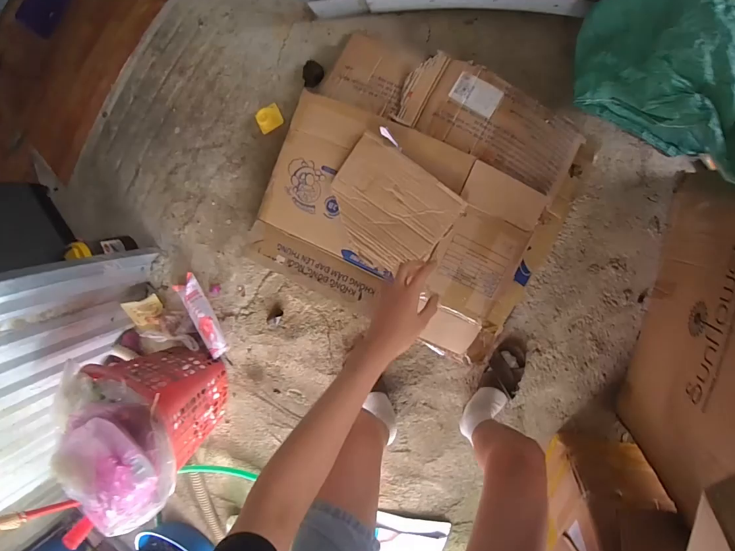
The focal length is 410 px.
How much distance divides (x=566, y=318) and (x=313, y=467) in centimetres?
76.4

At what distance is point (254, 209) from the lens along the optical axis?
1013 mm

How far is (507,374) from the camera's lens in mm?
910

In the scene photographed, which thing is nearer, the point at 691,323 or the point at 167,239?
the point at 691,323

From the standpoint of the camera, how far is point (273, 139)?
0.968m

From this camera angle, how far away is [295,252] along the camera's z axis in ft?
2.924

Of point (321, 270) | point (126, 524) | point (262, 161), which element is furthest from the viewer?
point (262, 161)

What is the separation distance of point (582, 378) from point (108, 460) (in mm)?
1085

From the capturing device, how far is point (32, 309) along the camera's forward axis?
65.2 cm

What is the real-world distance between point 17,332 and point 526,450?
3.343ft

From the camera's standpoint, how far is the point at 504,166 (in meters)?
0.784

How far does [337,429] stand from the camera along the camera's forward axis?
415 mm

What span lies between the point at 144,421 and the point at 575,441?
3.297ft

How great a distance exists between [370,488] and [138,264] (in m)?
0.859

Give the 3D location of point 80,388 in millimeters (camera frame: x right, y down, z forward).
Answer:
(-659, 250, 735)

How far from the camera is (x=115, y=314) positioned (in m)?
1.019

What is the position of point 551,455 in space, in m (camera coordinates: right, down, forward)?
(0.485, 0.451, 0.893)

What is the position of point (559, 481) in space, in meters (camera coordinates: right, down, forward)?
(0.460, 0.470, 0.782)

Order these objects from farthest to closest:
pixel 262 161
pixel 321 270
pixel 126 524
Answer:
pixel 262 161, pixel 321 270, pixel 126 524

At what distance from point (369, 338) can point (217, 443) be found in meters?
0.937

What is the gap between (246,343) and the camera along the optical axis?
3.515 feet
